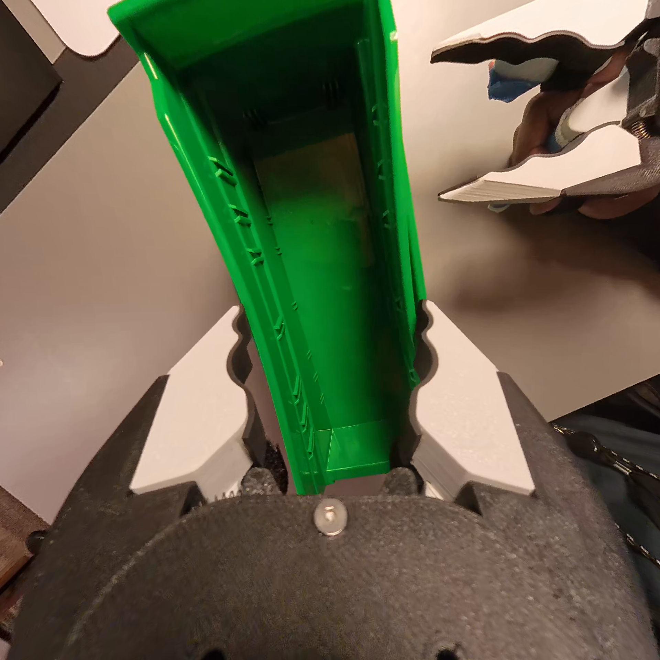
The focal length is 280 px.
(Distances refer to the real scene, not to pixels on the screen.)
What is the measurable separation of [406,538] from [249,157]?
0.22 metres

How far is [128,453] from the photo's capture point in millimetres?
65

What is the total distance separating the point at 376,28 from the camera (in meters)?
0.12

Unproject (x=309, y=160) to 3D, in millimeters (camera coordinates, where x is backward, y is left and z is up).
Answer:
(-191, 14, 117)

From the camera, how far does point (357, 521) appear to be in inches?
1.96

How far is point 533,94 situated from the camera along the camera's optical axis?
0.801 feet

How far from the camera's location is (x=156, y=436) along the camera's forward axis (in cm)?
6.9

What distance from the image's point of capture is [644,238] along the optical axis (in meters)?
0.27

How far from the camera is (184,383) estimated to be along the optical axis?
0.08 metres

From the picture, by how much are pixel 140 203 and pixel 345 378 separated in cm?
28.6

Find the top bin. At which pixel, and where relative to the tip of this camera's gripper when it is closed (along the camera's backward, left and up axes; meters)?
[321, 267], offset (-0.060, 0.007, 0.031)

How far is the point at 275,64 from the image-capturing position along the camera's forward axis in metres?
0.14

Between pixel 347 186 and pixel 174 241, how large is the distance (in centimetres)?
21.6

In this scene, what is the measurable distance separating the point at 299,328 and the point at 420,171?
19.8cm

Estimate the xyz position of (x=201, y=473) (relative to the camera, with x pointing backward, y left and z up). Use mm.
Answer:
(-62, 28, -32)

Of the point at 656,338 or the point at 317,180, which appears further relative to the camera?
the point at 656,338

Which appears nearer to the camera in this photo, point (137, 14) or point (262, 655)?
point (262, 655)

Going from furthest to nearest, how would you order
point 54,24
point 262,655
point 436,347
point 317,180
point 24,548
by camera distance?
point 24,548
point 54,24
point 317,180
point 436,347
point 262,655
